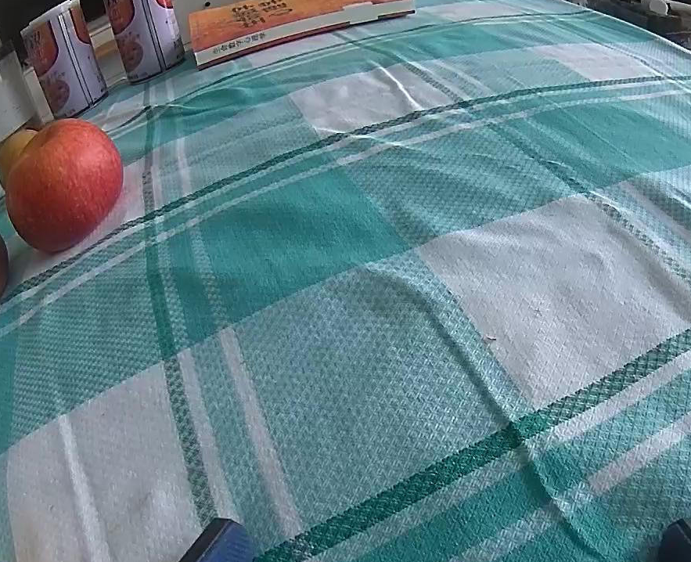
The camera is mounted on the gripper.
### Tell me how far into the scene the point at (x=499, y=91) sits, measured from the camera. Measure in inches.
I'd estimate 10.2 in.

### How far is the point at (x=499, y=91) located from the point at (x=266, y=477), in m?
The distance is about 0.241 m.

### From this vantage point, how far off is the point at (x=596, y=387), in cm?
The depth is 11.7 cm.

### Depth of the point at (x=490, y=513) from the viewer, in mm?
The depth is 99 mm.

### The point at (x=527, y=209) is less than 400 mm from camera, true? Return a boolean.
True

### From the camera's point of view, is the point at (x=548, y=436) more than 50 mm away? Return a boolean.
True

